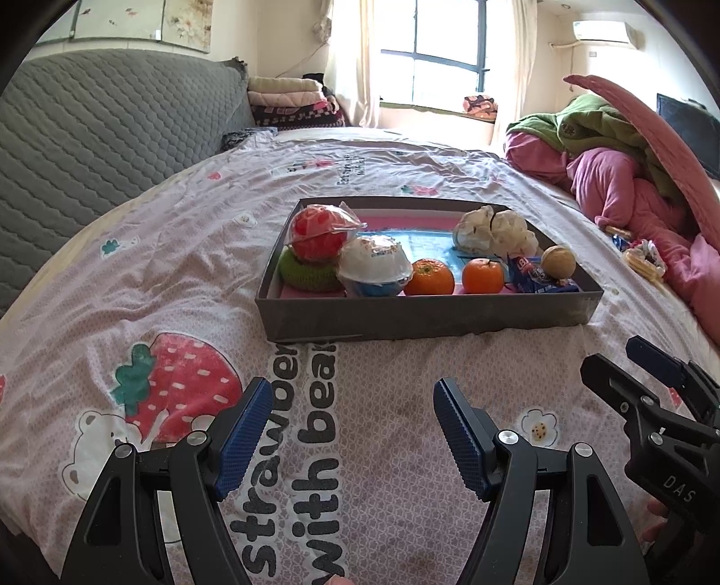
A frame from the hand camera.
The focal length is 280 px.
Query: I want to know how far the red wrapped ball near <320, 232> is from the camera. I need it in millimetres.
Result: About 197 mm.
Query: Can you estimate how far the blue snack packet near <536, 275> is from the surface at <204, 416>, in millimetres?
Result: Best guess: 274 mm.
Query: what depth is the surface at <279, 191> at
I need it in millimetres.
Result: 438 mm.
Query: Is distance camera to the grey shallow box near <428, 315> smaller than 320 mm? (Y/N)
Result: Y
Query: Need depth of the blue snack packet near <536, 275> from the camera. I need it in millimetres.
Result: Somewhere near 207 mm.
